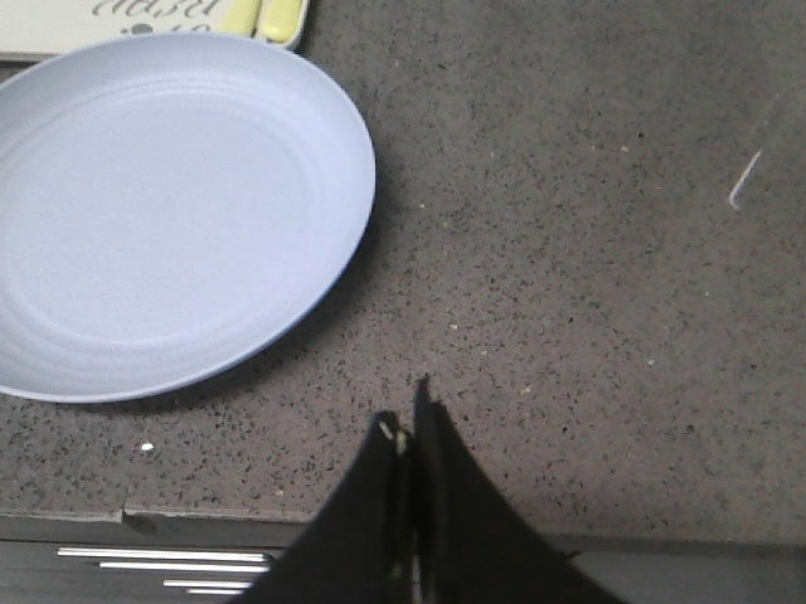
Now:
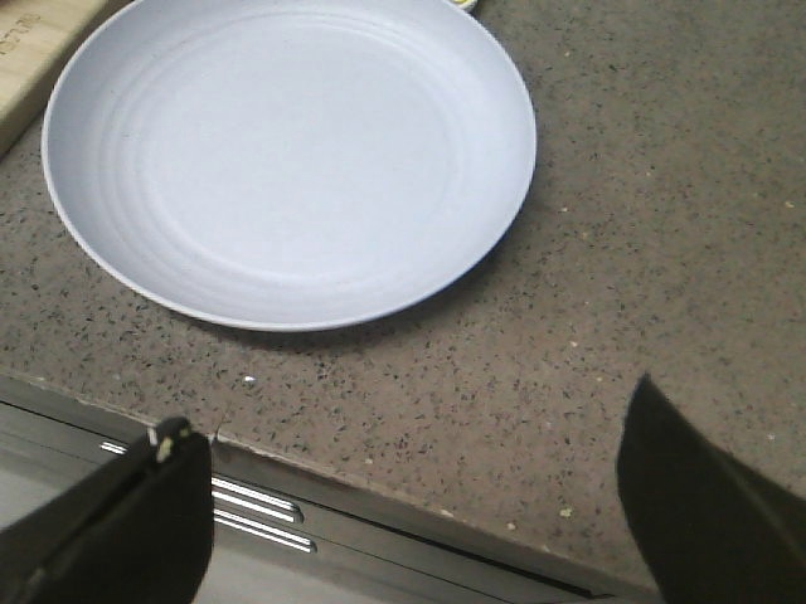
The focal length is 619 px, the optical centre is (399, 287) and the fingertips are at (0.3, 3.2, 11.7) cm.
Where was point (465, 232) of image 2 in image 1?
[329, 251]
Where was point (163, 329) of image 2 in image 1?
[51, 422]
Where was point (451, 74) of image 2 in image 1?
[288, 109]
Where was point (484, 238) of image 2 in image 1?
[344, 250]
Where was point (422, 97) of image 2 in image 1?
[266, 136]
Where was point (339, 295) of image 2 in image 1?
[219, 341]
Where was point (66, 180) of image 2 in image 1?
out of view
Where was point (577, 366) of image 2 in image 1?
[461, 347]
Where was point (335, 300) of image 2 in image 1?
[216, 347]
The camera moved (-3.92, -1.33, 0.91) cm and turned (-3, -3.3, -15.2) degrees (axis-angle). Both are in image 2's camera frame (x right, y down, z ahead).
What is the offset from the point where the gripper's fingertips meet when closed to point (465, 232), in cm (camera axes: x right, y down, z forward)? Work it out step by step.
Same point in image 1: (329, 251)
Lens distortion: small
Corrected for the turn = (329, 251) rotated by (3, 3.3, 15.2) degrees = (380, 207)
Disparity in x = 380 - 465 = -85 px
Pixels from centre = 380 - 399 = -19 px
Depth = (focal length * move right - pixels from centre * move ahead) / disparity = (619 * (-3.92) - (-19) * 0.91) / (-85) = (-2426.48 - (-17.29)) / (-85) = -2409.19 / (-85) = 28.3 cm
Right of the camera = (x - centre x) * depth / focal length = (465 - 399) * 28.3 / 619 = 3.0 cm
Down from the camera = (y - centre y) * depth / focal length = (232 - 287) * 28.3 / 619 = -2.5 cm
Offset = (right, down, depth) - fingertips = (3.0, -2.5, 28.3) - (0.3, 3.2, 11.7) = (2.7, -5.7, 16.6) cm
Between the fingers? no
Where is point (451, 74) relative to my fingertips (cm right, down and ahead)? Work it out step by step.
Same point in image 1: (288, 109)
Lens distortion: small
Corrected for the turn = (288, 109) rotated by (3, 3.3, 15.2) degrees = (378, 56)
Disparity in x = 378 - 451 = -73 px
Pixels from centre = 378 - 399 = -21 px
Depth = (focal length * move right - pixels from centre * move ahead) / disparity = (619 * (-3.92) - (-21) * 0.91) / (-73) = (-2426.48 - (-19.11)) / (-73) = -2407.37 / (-73) = 33.0 cm
Right of the camera = (x - centre x) * depth / focal length = (451 - 399) * 33.0 / 619 = 2.8 cm
Down from the camera = (y - centre y) * depth / focal length = (74 - 287) * 33.0 / 619 = -11.4 cm
Offset = (right, down, depth) - fingertips = (2.8, -11.4, 33.0) - (0.3, 3.2, 11.7) = (2.5, -14.6, 21.3) cm
Between the fingers? no
